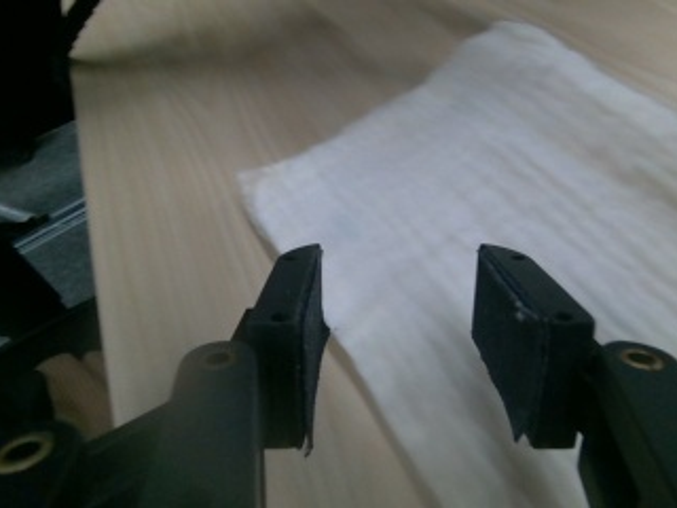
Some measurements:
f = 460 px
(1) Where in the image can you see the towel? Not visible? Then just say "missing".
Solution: [599, 180]
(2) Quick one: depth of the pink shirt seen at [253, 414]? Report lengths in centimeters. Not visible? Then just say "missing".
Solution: missing
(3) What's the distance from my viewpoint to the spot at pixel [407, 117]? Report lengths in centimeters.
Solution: approx. 19.5 cm
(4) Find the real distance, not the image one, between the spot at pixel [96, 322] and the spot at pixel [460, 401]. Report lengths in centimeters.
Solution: approx. 33.2 cm
